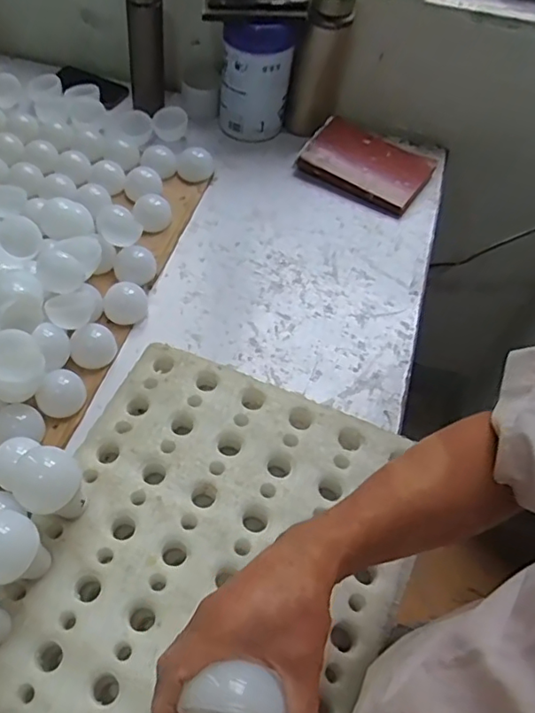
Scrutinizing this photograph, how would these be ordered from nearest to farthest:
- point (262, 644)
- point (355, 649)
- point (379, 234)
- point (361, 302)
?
point (262, 644) → point (355, 649) → point (361, 302) → point (379, 234)

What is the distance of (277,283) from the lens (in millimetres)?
890

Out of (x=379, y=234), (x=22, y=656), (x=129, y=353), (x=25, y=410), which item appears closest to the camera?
(x=22, y=656)

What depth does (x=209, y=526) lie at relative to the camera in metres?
0.565

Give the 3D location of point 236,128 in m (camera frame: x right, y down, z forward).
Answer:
(-0.068, -0.417, 1.071)

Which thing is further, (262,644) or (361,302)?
(361,302)

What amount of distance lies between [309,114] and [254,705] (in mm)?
1023

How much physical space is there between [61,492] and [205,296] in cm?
43.6

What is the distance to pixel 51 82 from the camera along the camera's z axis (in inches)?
42.05

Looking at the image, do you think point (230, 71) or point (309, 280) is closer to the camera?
point (309, 280)

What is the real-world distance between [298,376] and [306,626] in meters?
0.478

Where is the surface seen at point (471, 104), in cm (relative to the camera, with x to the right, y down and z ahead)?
(36.0, -45.3, 112.9)

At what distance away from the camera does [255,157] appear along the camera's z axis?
106.4 centimetres

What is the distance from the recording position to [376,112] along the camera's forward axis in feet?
3.671

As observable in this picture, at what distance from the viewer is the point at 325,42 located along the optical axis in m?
0.992

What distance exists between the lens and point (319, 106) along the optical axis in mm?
1085

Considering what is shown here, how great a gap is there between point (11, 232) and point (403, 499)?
2.205ft

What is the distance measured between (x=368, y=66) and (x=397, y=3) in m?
0.096

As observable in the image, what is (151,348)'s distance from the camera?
2.291ft

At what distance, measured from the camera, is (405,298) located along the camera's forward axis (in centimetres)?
90.4

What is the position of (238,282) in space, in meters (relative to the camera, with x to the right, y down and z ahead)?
(-0.051, -0.112, 0.880)

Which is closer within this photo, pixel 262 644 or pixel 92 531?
pixel 262 644

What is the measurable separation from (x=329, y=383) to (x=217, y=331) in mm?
179
